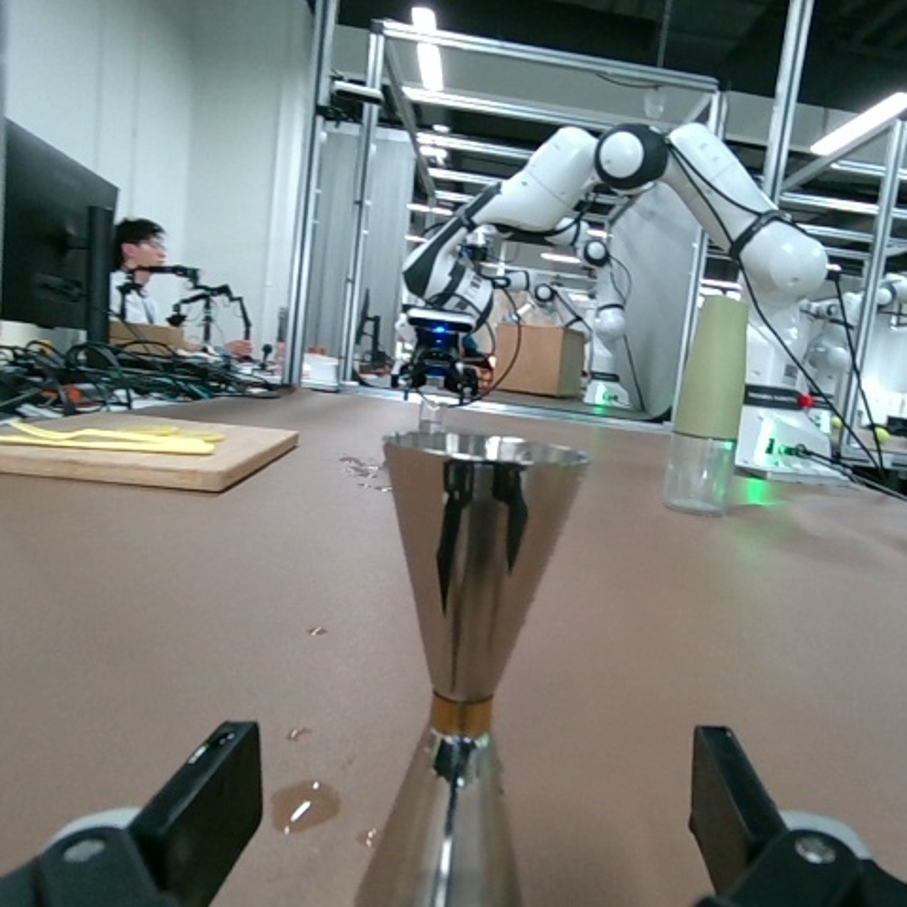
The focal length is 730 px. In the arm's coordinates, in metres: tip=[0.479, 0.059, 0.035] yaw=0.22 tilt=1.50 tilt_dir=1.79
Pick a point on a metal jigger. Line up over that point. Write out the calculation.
Metal jigger: pixel (484, 501)
Going straight down, the gripper lands at: (479, 738)
Error right in the picture ≈ -0.004 m
Error up in the picture ≈ -0.001 m
Picture right, in the arm's axes = (cos(yaw), sin(yaw)) = (cos(0.22), sin(0.22)) = (0.976, 0.218)
Picture up, in the arm's axes = (-sin(yaw), cos(yaw)) = (-0.218, 0.976)
Move = error right * picture right + error up * picture up = -0.004 * (0.976, 0.218) + (-0.001) * (-0.218, 0.976) = (-0.004, -0.002) m
Target = tip + move = (0.479, 0.059) + (-0.004, -0.002) = (0.475, 0.057) m
Length of the move = sqrt((-0.004)^2 + (-0.002)^2) = 0.004 m
Lined up already (within 0.02 m)? 0.004 < 0.02, so yes
